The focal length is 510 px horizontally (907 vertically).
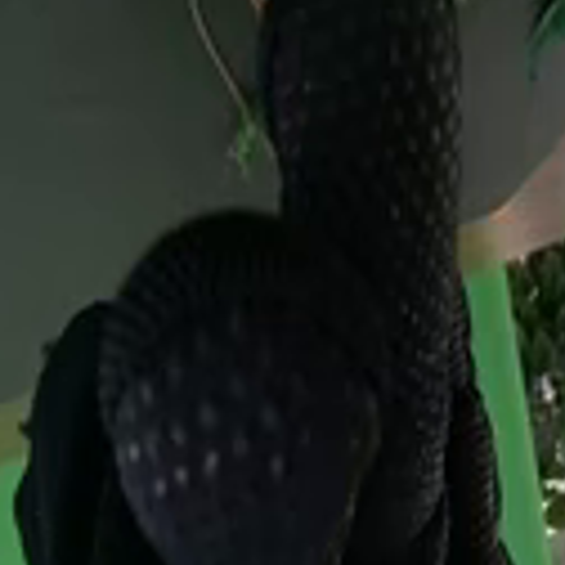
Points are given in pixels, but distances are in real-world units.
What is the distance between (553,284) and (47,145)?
2731mm

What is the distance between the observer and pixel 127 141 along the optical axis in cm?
18.1

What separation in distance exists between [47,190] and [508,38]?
18.0cm

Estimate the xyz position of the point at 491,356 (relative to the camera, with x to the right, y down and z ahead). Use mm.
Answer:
(546, 109, 1288)

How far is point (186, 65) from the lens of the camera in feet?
0.537

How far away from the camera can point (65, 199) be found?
194 mm

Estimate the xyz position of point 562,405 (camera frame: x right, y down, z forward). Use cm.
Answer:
(141.8, 34.8, 244.8)

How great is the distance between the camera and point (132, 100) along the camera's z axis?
0.168 meters

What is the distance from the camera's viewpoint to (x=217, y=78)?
0.174 m

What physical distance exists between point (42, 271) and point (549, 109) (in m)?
0.257

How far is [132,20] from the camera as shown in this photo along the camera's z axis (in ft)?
0.472

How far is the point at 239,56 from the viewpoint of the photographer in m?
0.169

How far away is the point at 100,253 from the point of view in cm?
23.3

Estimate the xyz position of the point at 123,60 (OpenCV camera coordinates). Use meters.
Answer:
(-0.046, -0.036, 0.154)

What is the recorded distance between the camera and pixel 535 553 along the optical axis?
121.7cm
